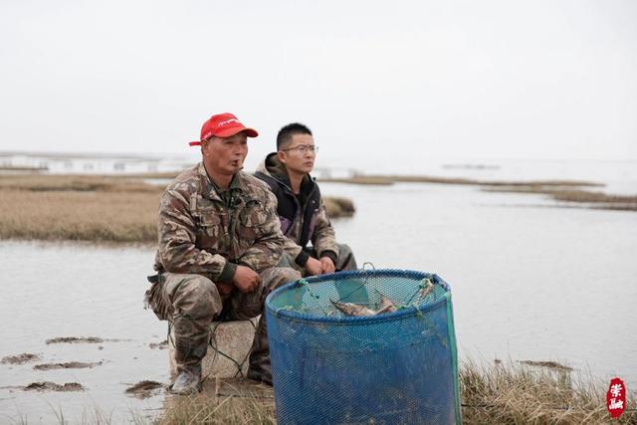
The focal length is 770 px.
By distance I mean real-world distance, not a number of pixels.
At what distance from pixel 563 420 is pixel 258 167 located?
3155 millimetres

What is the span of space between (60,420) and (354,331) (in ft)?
7.64

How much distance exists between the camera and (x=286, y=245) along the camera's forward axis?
18.8 feet

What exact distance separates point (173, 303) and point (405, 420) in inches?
76.9

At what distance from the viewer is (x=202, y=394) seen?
14.9 feet

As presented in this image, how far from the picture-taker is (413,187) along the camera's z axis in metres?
48.7

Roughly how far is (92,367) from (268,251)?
1966 millimetres

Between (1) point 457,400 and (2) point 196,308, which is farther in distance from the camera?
(2) point 196,308

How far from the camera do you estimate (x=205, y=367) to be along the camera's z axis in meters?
5.21

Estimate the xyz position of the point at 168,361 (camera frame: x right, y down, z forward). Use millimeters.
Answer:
(-1230, 1226, 6281)

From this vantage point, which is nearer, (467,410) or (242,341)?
(467,410)

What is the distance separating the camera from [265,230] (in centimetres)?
510

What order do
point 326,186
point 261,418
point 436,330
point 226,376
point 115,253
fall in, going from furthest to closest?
1. point 326,186
2. point 115,253
3. point 226,376
4. point 261,418
5. point 436,330

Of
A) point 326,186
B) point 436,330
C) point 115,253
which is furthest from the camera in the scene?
point 326,186

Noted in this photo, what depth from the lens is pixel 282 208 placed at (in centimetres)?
602

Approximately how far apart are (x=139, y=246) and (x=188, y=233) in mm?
10022

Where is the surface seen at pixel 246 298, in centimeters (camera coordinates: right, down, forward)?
(-48, 57, 513)

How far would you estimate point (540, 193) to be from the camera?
41.9 m

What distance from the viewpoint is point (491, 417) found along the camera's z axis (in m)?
4.21

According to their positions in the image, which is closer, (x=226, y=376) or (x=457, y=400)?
(x=457, y=400)

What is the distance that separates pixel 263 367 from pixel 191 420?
1269mm

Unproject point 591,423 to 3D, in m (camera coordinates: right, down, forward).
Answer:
(1.42, 1.10, 3.98)

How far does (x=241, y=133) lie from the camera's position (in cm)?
492
